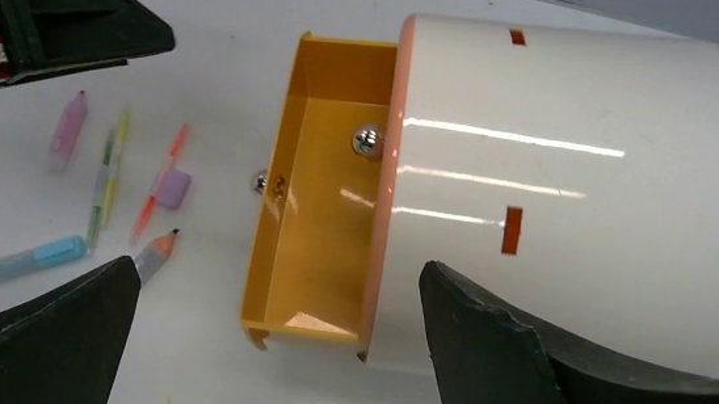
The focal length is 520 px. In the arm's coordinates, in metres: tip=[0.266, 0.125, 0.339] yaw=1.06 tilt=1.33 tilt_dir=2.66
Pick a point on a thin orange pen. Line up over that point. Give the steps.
Thin orange pen: pixel (177, 143)
Where the gripper would land: (334, 395)
Offset right in the image ≈ -0.165 m
Offset up in the image ≈ 0.260 m
Image right, in the arm's axes = (cos(yaw), sin(yaw)) = (cos(1.06), sin(1.06)) = (0.489, 0.872)
Image up, in the arm's axes = (-sin(yaw), cos(yaw)) = (-0.872, 0.489)
Move = offset right × image right + offset up × image up = -0.165 × (0.489, 0.872) + 0.260 × (-0.872, 0.489) = (-0.307, -0.017) m
Target = tip + move = (0.266, 0.125) + (-0.307, -0.017) = (-0.041, 0.108) m
Distance to move = √((-0.307)² + (-0.017)²) = 0.307 m
Lined up already (within 0.02 m)? 0.307 ≥ 0.02, so no
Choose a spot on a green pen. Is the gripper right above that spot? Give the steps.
Green pen: pixel (93, 231)
Where the gripper would land: (334, 395)
Offset right in the image ≈ -0.244 m
Offset up in the image ≈ 0.160 m
Image right, in the arm's axes = (cos(yaw), sin(yaw)) = (cos(1.06), sin(1.06)) = (0.489, 0.872)
Image up, in the arm's axes = (-sin(yaw), cos(yaw)) = (-0.872, 0.489)
Move = offset right × image right + offset up × image up = -0.244 × (0.489, 0.872) + 0.160 × (-0.872, 0.489) = (-0.259, -0.135) m
Target = tip + move = (0.266, 0.125) + (-0.259, -0.135) = (0.007, -0.010) m
Distance to move = √((-0.259)² + (-0.135)²) = 0.292 m
Lined up (within 0.02 m)? 0.292 ≥ 0.02, so no
